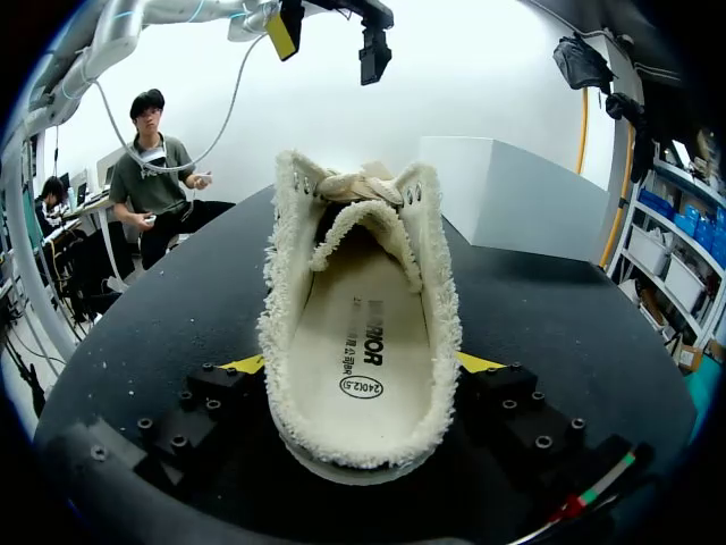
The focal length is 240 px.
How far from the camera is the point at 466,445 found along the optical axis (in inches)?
3.10

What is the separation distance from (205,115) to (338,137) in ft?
3.264

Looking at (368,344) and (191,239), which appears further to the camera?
(191,239)

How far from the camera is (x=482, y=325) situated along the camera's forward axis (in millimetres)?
160

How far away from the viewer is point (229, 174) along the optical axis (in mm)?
1383

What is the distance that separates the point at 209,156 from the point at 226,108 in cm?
36.8

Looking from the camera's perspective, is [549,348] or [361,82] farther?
[361,82]

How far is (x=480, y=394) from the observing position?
0.074m

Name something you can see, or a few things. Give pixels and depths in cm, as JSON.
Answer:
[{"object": "insole", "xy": [357, 328], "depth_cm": 11.6}]

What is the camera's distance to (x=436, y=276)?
0.304 feet

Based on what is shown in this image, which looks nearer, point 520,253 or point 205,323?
point 205,323

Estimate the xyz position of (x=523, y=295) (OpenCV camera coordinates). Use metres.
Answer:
(0.156, 0.024, 0.196)

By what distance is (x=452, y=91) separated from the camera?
1.094m

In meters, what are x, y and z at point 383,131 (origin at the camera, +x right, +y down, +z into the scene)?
(0.118, -0.842, 1.267)

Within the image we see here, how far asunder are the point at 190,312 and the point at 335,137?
142.8 cm

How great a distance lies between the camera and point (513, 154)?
0.731 feet

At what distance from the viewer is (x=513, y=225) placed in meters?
0.273
